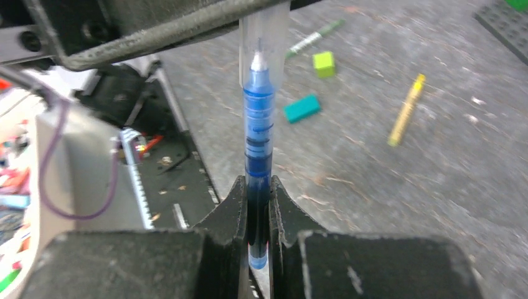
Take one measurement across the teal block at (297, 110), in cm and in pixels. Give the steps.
Physical span ≈ 5.1 cm
Edge pixels: (286, 116), (318, 101)
Apparent span = √((318 − 286)² + (116 − 101)²) = 35 px
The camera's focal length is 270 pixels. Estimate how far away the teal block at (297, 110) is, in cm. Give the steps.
Depth = focal length × physical span ÷ apparent span = 270 × 5.1 ÷ 35 = 39.3 cm
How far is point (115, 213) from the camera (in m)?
0.457
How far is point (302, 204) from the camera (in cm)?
35.6
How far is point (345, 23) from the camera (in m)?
0.425
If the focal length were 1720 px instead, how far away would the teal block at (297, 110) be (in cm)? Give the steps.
Depth = focal length × physical span ÷ apparent span = 1720 × 5.1 ÷ 35 = 250.6 cm
